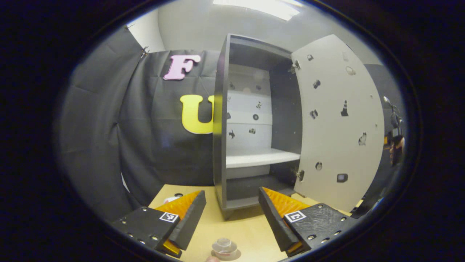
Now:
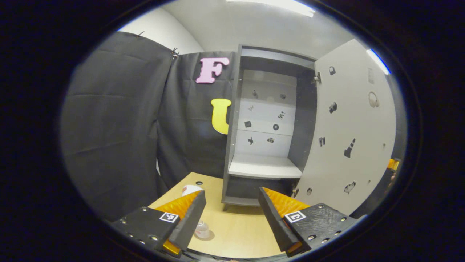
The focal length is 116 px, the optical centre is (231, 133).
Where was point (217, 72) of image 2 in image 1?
[187, 69]
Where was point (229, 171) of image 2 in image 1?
[227, 164]
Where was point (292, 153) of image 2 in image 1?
[278, 139]
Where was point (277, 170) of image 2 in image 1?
[273, 156]
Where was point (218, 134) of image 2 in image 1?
[190, 135]
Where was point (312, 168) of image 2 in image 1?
[310, 145]
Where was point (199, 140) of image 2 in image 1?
[169, 144]
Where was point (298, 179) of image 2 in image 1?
[298, 161]
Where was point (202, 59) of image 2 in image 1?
[172, 56]
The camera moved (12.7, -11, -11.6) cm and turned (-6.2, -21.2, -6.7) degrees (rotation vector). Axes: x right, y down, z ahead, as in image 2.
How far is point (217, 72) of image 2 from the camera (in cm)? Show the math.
Match in image 1: (187, 69)
Lens distortion: too large to triangulate
Estimated depth ≈ 92.9 cm
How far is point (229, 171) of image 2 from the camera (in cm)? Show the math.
Match in image 1: (227, 164)
Lens distortion: too large to triangulate
Estimated depth ≈ 50.1 cm
